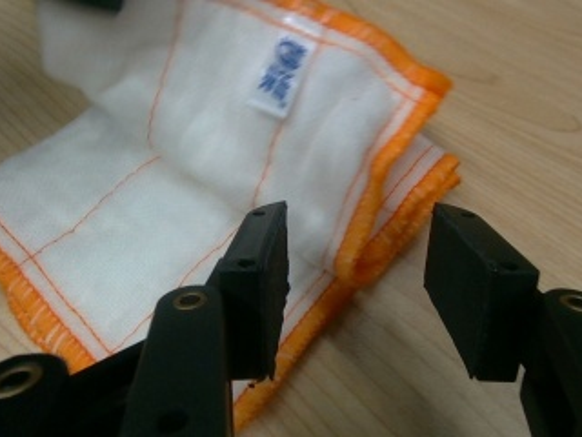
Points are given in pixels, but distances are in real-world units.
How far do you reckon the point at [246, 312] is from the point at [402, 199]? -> Straight line: 7.7 centimeters.
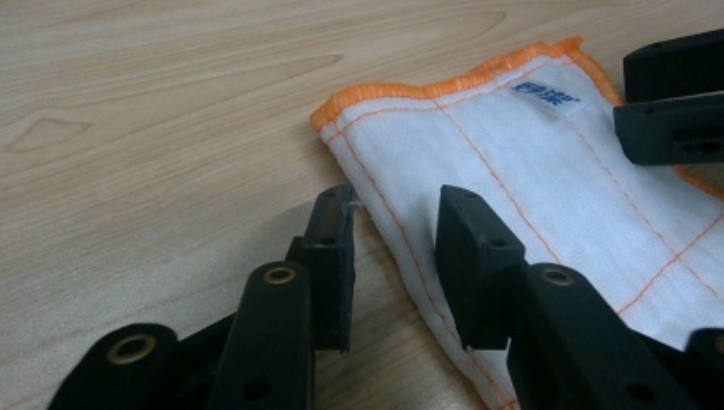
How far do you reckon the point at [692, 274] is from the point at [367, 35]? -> Straight line: 14.8 centimeters.
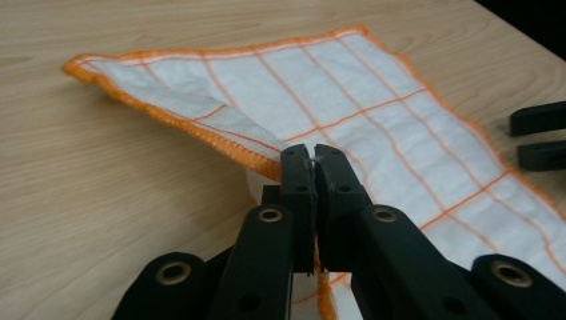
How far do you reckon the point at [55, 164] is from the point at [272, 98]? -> Straight line: 13.9 centimeters.
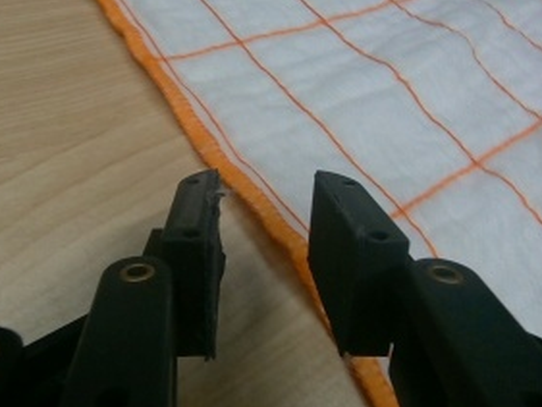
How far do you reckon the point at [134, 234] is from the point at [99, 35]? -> Straight line: 9.4 centimeters.
